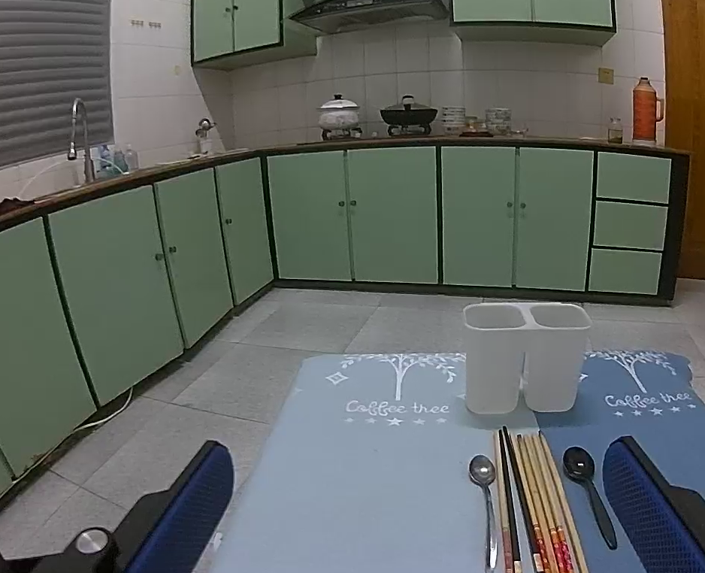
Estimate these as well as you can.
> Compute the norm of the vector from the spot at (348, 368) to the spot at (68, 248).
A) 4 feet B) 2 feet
A
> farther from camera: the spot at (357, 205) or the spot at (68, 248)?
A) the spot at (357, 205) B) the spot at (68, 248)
A
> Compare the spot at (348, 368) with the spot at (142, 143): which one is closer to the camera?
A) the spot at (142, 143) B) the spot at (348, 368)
B
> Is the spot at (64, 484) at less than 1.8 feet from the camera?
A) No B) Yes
A
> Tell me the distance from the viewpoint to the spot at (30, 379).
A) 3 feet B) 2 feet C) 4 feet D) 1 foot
C
